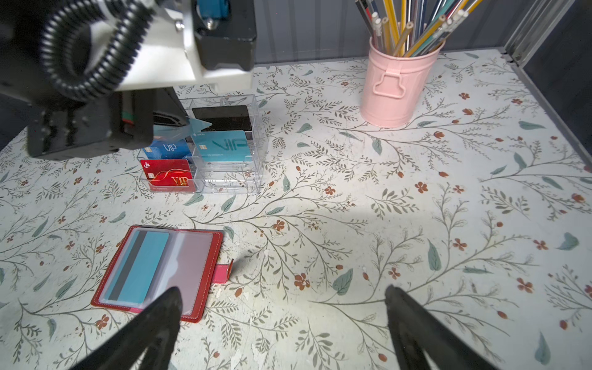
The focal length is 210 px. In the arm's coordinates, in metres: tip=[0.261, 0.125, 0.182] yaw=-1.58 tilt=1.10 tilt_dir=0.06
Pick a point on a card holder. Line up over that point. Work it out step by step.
Card holder: pixel (161, 258)
Spot straight below the gripper: (305, 323)
Offset right in the image ~ -0.193 m
Offset up in the image ~ 0.073 m
Image right, in the arm's axes = (cos(yaw), sin(yaw)) = (cos(-1.58), sin(-1.58)) = (-0.009, -1.000)
Image up, in the arm's axes = (-sin(yaw), cos(yaw)) = (1.000, -0.009)
Move = offset right * image right + offset up * image up = -0.193 * (-0.009, -1.000) + 0.073 * (1.000, -0.009) = (0.075, 0.192) m
New position = tip + move = (0.261, 0.125) + (0.075, 0.192) = (0.336, 0.317) m
Distance to move = sqrt(0.075**2 + 0.192**2) = 0.206 m
Lined up before the move (within 0.02 m)? 0.206 >= 0.02, so no
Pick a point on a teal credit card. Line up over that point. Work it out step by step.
Teal credit card: pixel (220, 145)
Spot straight below the gripper: (305, 323)
Offset right in the image ~ -0.113 m
Offset up in the image ~ 0.216 m
Image right, in the arm's axes = (cos(yaw), sin(yaw)) = (cos(-1.58), sin(-1.58)) = (-0.009, -1.000)
Image up, in the arm's axes = (-sin(yaw), cos(yaw)) = (1.000, -0.009)
Move = offset right * image right + offset up * image up = -0.113 * (-0.009, -1.000) + 0.216 * (1.000, -0.009) = (0.217, 0.111) m
New position = tip + move = (0.261, 0.125) + (0.217, 0.111) = (0.478, 0.236) m
Distance to move = sqrt(0.217**2 + 0.111**2) = 0.244 m
Lined up before the move (within 0.02 m)? 0.244 >= 0.02, so no
